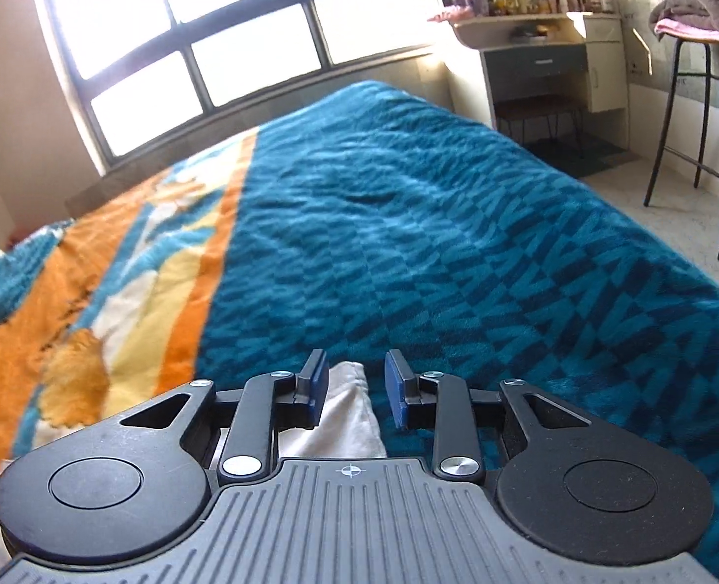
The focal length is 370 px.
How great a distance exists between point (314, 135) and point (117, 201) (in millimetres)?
751

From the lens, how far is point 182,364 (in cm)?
30.7

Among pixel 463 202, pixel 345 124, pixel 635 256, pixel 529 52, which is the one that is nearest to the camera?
pixel 635 256

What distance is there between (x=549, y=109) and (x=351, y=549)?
1868 millimetres

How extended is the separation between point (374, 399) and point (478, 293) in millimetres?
111

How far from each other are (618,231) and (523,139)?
1.766m

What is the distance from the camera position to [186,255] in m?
0.499

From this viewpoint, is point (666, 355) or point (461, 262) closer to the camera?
point (666, 355)

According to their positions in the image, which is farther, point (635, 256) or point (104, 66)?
point (104, 66)

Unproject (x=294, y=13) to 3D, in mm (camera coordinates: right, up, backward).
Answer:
(-313, 1337, -1381)

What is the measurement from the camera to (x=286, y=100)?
151.7 centimetres

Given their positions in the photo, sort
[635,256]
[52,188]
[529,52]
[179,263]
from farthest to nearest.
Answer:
[52,188] → [529,52] → [179,263] → [635,256]

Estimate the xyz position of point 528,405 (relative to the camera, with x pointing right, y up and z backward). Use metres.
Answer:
(0.040, -0.027, -0.077)

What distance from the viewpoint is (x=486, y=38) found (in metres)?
1.281

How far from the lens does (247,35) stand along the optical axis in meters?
1.408

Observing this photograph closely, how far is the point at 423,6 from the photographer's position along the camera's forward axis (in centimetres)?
142.8

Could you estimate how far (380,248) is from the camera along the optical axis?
35.9 cm

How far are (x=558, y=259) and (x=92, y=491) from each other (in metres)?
0.279

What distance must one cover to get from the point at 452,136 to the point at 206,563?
0.539 m

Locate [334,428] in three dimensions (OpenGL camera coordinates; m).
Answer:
(-0.015, -0.082, -0.211)

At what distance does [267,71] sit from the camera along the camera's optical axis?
153.7cm

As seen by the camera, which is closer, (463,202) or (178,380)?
(178,380)

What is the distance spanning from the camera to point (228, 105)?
1.548 meters
